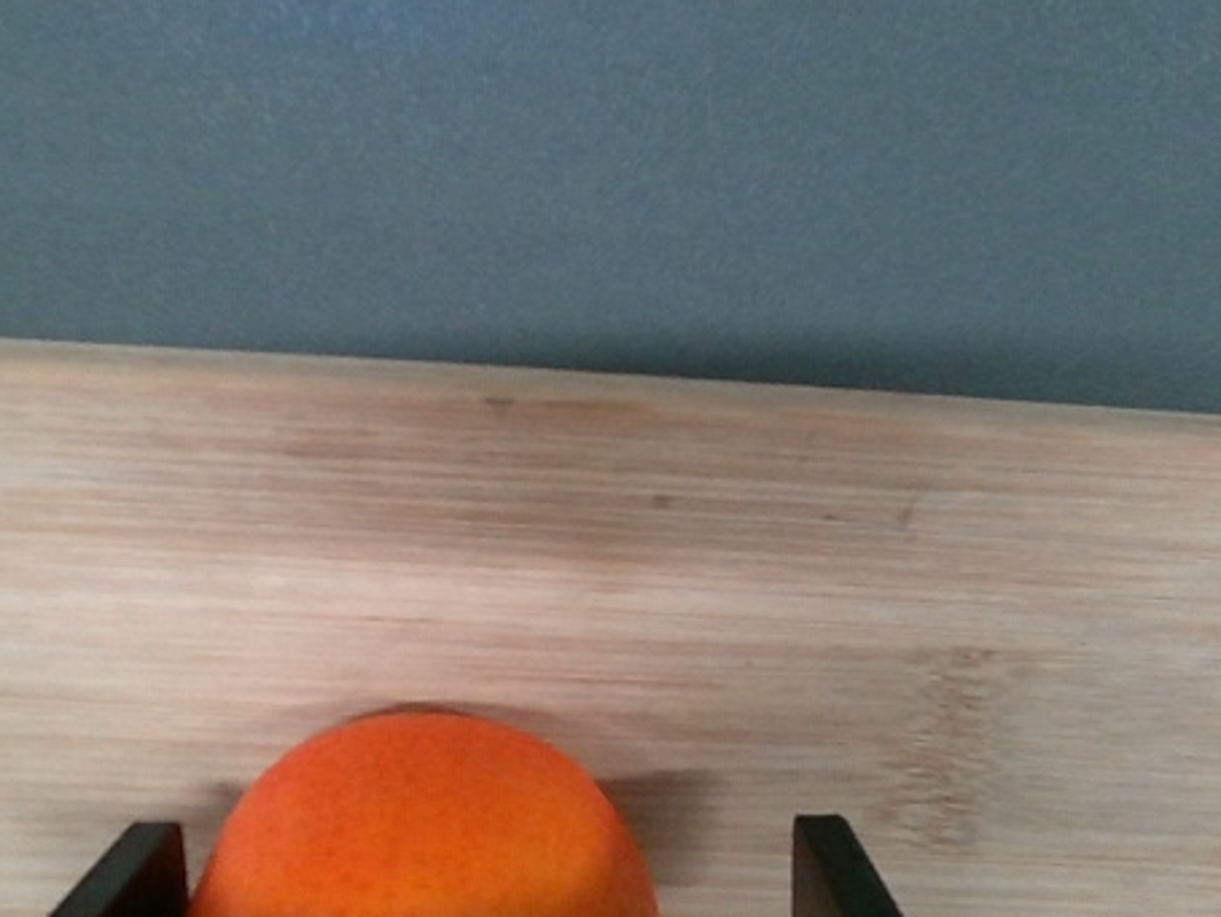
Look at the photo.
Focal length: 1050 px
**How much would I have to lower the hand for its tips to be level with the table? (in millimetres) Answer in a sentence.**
The drop is 18 mm.

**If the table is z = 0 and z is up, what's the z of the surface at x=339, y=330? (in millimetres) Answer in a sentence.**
It's 0 mm up.

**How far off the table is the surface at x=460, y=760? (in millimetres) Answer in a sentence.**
Its height is 32 mm.

